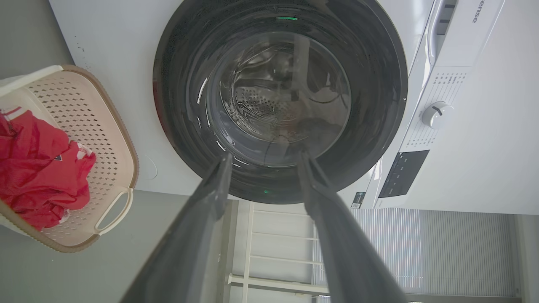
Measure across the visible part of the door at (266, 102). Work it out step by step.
True size ≈ 49.0 cm
Edges: (155, 102), (405, 102)
Apparent size = 405 - 155 = 250 px
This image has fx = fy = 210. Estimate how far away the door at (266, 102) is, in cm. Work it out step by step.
Depth = focal length × true size / apparent size = 210 × 49.0 / 250 = 41.2 cm
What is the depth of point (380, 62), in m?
0.351
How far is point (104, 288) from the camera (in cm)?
57.8
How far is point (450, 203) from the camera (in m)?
0.614
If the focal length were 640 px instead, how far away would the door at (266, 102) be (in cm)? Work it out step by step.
Depth = focal length × true size / apparent size = 640 × 49.0 / 250 = 125.4 cm
